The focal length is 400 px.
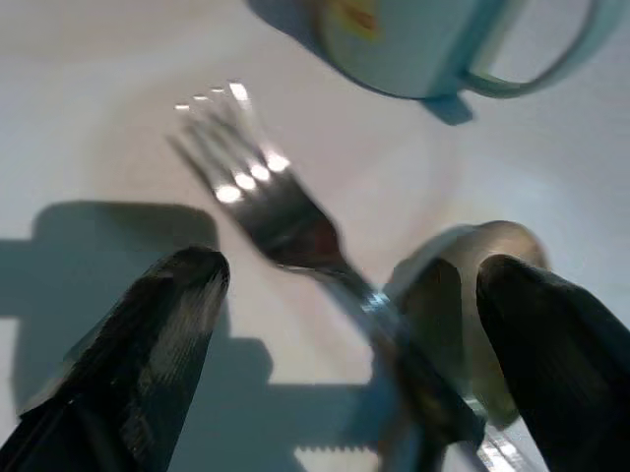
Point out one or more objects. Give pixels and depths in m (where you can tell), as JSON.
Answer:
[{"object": "spoon", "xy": [472, 296]}, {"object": "fork", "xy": [267, 202], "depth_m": 0.145}]

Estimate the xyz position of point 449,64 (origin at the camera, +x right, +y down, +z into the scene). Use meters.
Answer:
(0.050, -0.066, 0.153)

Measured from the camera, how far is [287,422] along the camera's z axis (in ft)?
0.37

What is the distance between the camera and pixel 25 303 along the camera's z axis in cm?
12.3

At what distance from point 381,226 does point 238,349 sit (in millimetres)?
64

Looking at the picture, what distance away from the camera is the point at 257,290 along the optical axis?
12.9 cm

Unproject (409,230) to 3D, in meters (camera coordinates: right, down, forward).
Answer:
(0.032, -0.002, 0.144)

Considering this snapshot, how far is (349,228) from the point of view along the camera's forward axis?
5.60 inches

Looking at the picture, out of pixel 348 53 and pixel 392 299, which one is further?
pixel 348 53

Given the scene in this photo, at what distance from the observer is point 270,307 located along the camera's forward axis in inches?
5.00

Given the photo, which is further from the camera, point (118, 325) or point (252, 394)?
point (252, 394)

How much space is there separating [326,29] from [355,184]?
7.1 cm

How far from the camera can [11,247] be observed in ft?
0.43

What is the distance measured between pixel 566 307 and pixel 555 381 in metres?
0.01

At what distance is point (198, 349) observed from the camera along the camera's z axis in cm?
8.7

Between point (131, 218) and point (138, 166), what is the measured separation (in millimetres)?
22

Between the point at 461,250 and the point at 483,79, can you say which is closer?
the point at 461,250

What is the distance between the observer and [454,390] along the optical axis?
10.8 centimetres
